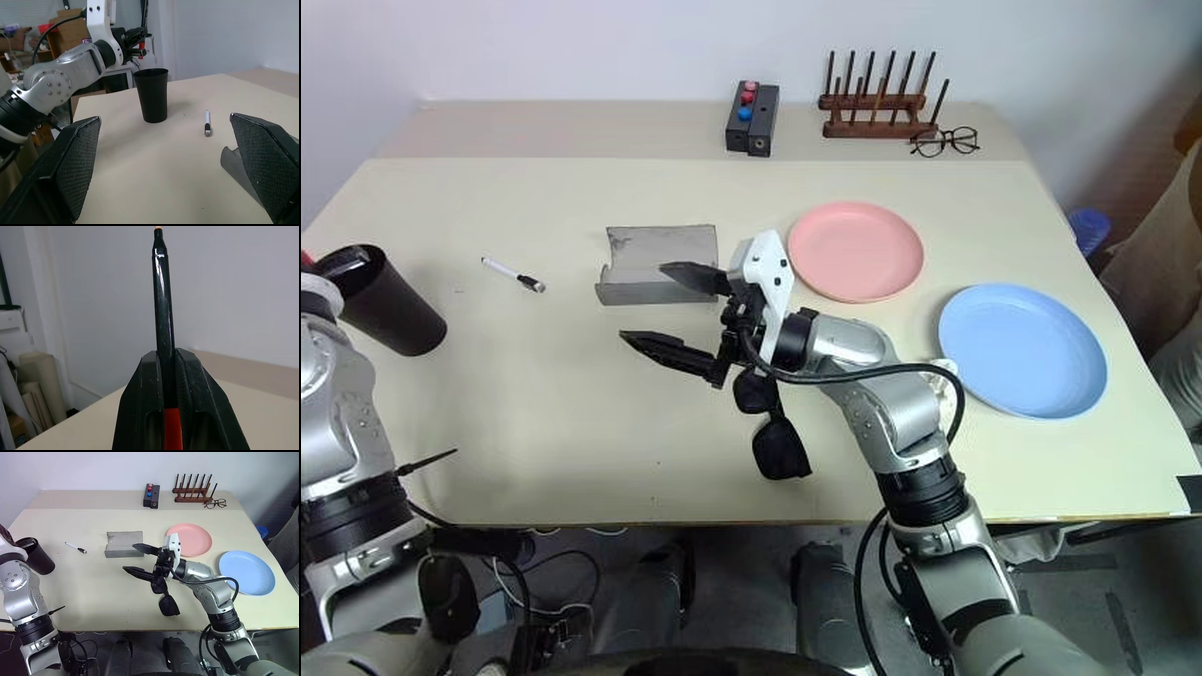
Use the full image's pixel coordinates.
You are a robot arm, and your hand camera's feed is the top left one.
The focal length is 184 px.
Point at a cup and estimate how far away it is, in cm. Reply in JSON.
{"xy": [151, 94], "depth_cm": 38.7}
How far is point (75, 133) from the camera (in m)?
0.072
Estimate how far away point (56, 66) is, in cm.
24.5
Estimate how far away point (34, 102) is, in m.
0.238
